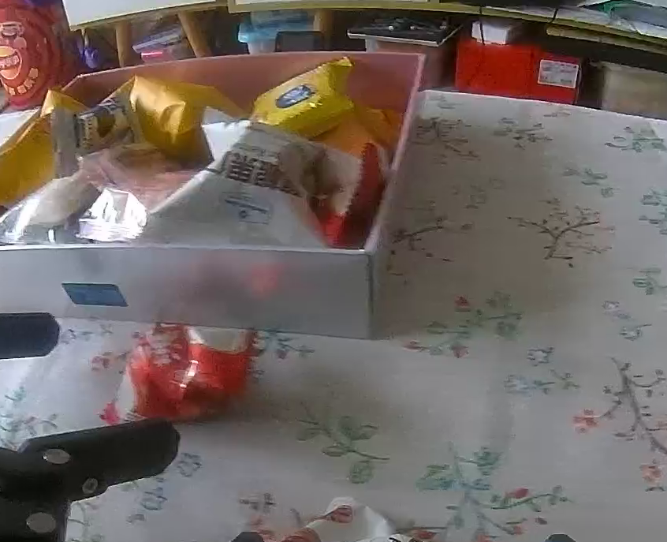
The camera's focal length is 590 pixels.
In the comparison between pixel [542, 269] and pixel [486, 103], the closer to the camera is pixel [542, 269].
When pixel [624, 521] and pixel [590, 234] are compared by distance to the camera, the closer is pixel [624, 521].
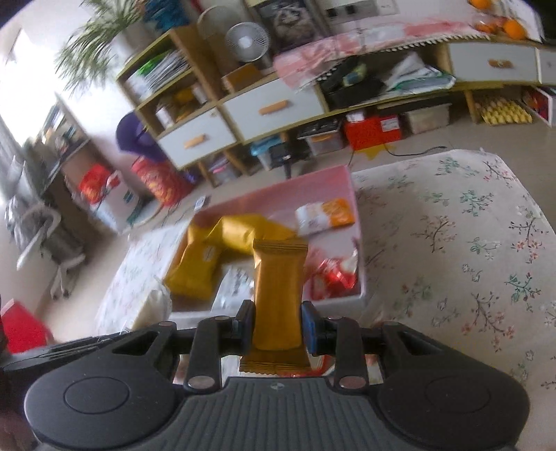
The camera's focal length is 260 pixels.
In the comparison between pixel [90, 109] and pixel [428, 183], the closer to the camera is pixel [428, 183].
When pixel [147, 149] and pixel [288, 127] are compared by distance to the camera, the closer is pixel [288, 127].
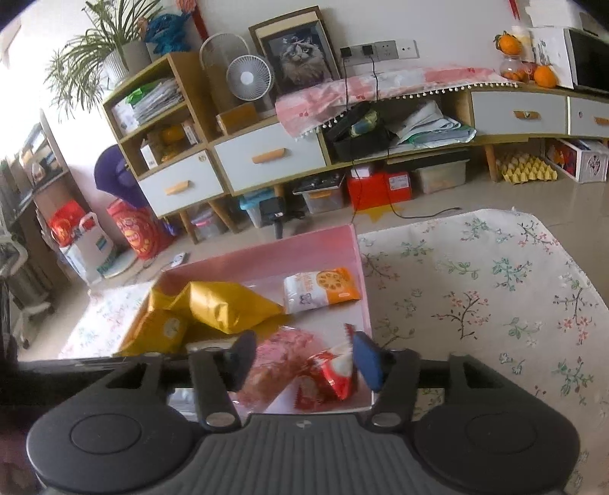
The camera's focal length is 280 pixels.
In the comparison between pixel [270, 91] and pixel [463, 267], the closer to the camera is pixel [463, 267].
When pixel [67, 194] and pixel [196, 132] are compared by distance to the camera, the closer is pixel [196, 132].
